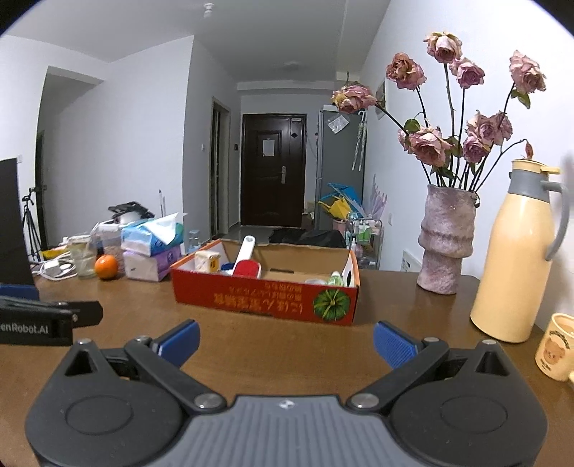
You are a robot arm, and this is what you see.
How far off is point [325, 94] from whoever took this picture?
410.6 cm.
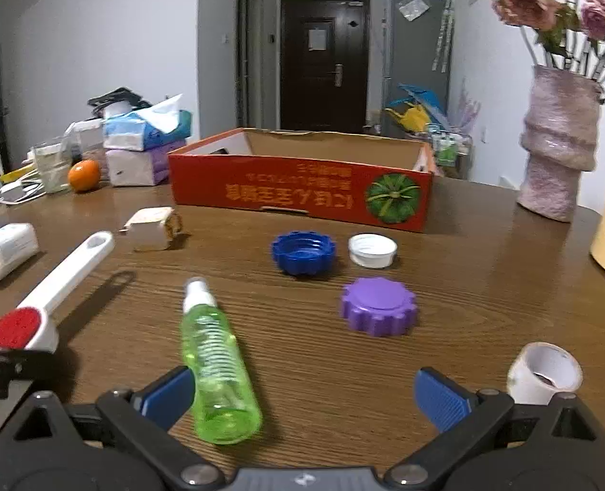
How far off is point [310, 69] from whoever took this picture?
433.5 cm.
